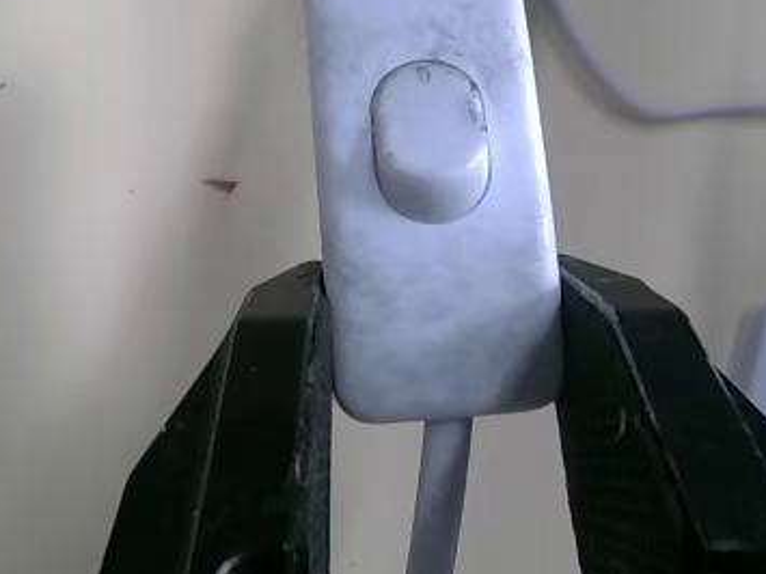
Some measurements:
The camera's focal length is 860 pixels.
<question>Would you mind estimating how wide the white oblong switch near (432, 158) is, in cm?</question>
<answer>about 1.1 cm</answer>
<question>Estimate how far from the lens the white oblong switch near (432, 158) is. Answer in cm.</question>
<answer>about 8.2 cm</answer>
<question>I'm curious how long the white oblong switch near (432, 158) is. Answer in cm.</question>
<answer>about 1.6 cm</answer>
